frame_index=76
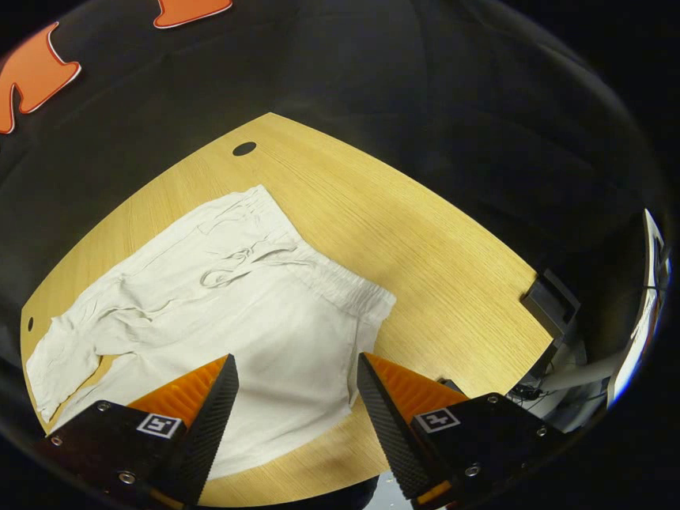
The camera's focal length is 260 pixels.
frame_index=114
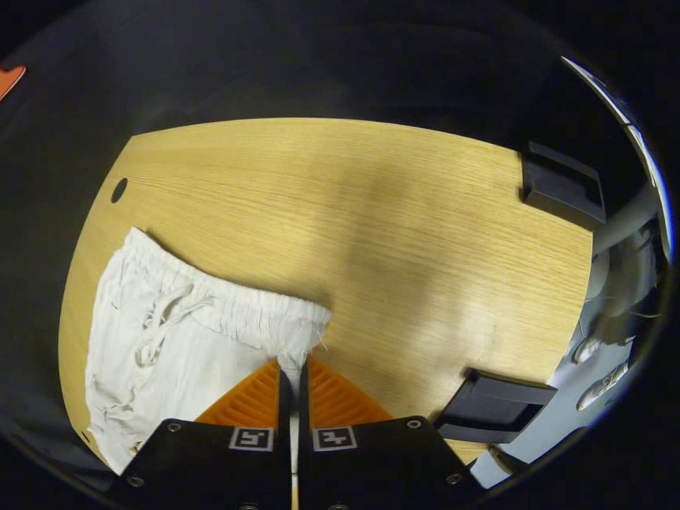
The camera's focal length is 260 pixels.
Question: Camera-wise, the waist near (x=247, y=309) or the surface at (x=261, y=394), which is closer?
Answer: The surface at (x=261, y=394)

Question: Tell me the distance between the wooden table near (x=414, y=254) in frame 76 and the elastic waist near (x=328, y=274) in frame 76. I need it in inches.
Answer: Approx. 4 inches

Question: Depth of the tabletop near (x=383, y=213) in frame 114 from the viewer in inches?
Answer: Approx. 7 inches

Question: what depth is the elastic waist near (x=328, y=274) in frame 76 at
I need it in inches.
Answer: Approx. 10 inches

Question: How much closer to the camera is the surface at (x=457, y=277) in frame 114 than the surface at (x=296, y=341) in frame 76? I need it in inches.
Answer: 2 inches

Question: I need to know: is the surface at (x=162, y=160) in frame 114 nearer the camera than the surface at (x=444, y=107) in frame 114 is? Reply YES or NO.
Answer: YES

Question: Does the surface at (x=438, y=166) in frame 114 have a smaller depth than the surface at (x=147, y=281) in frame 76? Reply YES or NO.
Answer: YES

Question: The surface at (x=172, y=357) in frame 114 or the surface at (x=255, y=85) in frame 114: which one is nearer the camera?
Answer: The surface at (x=172, y=357) in frame 114

